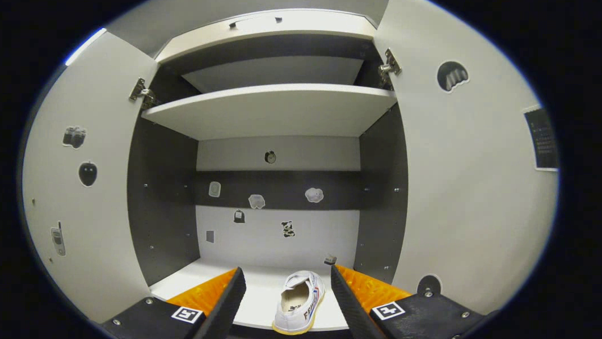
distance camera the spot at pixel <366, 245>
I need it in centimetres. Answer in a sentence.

The camera's distance to the spot at pixel <366, 245> comes out to 39.8 centimeters.

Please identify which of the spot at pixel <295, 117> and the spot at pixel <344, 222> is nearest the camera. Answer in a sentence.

Comparing the spot at pixel <295, 117> with the spot at pixel <344, 222>, the nearer to the camera is the spot at pixel <295, 117>.

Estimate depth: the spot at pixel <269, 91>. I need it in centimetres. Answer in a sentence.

The camera sees the spot at pixel <269, 91> at a depth of 26.4 centimeters.

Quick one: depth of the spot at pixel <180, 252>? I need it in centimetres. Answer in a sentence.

The distance between the lens and the spot at pixel <180, 252> is 37.0 centimeters.

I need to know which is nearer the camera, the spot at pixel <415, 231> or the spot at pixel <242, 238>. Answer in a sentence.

Of the two, the spot at pixel <415, 231> and the spot at pixel <242, 238>, the one nearest the camera is the spot at pixel <415, 231>.

